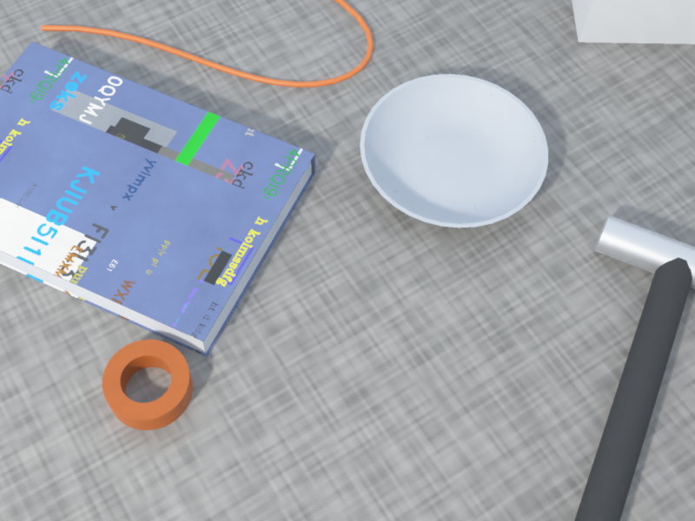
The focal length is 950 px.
What depth would a depth sensor at the camera report for pixel (598,190)?
Answer:
0.699 m
camera to the bowl @ (453,150) distance pls
Answer:
0.708 m
The book @ (137,196) — depth?
Answer:
0.656 m
What's the distance between the book @ (137,196) and pixel (674,195)?
Answer:
0.387 m
In three-dimensional space, how far apart are pixel (97,280) and the bowl @ (453,150)?
Answer:
0.274 m
Depth ordering question: pixel (632,488) in front of pixel (128,118) relative to the camera? Reply YES or NO.
Answer:
YES
distance camera pixel (674,195)
Answer:
0.698 m
When you look at this photo, can you tell me which of the two, pixel (508,14) or pixel (299,259), is positioned farther away from the camera that took it?
Answer:
Pixel (508,14)
